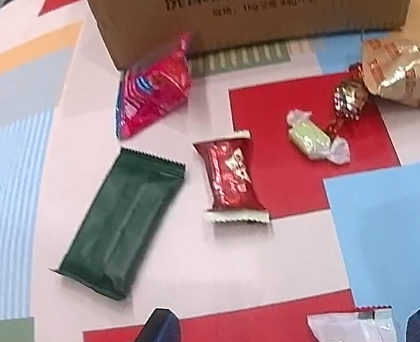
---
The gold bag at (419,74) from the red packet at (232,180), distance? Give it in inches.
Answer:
My estimate is 5.0 inches.
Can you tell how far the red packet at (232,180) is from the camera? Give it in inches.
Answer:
Around 8.3 inches.
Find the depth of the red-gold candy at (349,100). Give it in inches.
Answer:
Estimated at 8.9 inches.
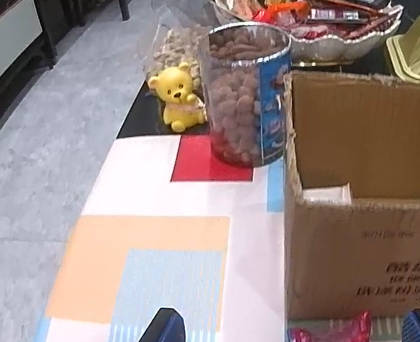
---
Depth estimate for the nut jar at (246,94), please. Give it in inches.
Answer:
About 15.1 inches.
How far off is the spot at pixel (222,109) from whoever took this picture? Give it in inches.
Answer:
Looks like 16.0 inches.
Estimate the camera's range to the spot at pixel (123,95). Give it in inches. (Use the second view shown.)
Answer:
It's roughly 54.5 inches from the lens.
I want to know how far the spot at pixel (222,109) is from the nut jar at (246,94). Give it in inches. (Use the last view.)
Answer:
Roughly 1.4 inches.
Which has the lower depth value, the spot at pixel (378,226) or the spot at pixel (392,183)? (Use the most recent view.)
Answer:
The spot at pixel (378,226) is closest.
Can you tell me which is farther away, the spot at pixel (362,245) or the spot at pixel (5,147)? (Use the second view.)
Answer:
The spot at pixel (5,147) is the farther one.
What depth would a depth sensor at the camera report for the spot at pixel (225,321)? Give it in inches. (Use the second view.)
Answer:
About 12.6 inches.
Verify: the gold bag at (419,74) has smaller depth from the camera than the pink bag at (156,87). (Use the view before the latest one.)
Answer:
Yes
